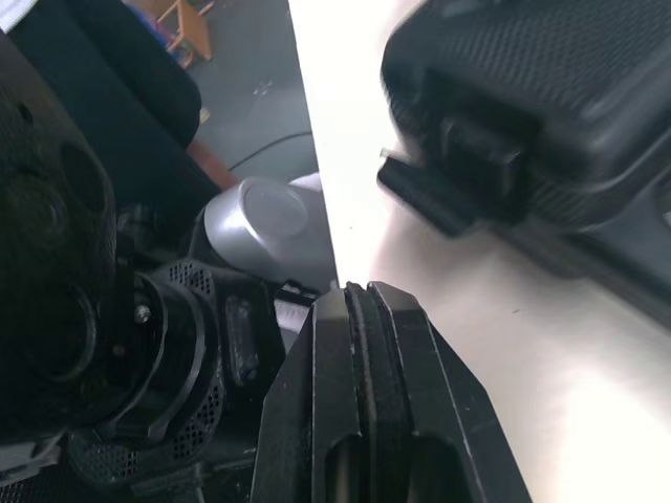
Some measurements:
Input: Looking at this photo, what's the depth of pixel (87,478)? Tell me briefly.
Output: Roughly 22.9 cm.
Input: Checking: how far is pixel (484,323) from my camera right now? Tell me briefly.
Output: 11.5 cm, roughly.
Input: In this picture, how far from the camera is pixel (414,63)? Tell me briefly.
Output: About 9.6 cm.
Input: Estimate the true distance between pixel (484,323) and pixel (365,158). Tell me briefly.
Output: About 8.0 cm, straight-line.
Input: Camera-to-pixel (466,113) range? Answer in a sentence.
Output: The depth is 9.1 cm.
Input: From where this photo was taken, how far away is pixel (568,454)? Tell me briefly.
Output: Around 9.7 cm.
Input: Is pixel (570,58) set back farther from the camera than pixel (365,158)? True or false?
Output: false
